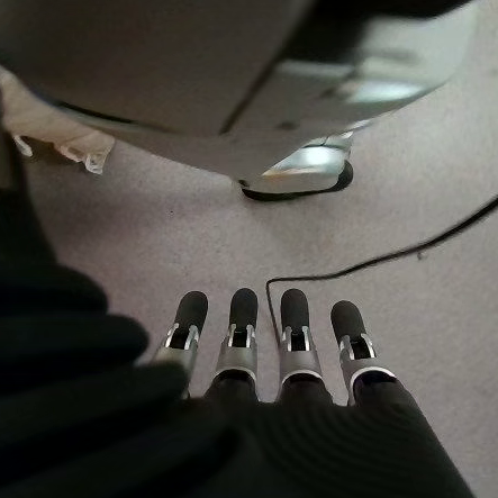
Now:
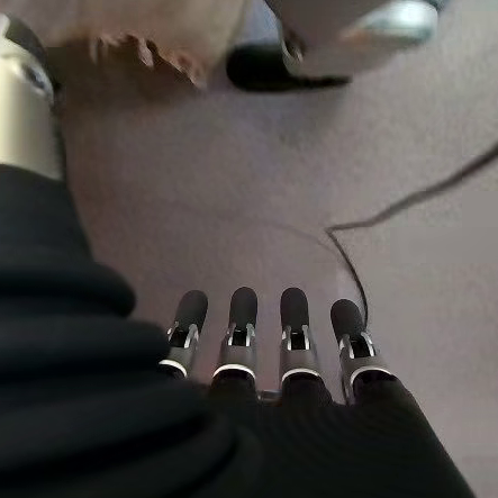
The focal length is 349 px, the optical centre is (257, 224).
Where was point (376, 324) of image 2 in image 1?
hidden
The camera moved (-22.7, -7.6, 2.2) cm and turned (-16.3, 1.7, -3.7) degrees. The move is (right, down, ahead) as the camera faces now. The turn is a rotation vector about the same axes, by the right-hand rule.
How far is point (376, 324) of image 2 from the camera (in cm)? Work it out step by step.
Match in image 1: hidden, so can't triangulate
Depth by eye ≈ 72.1 cm
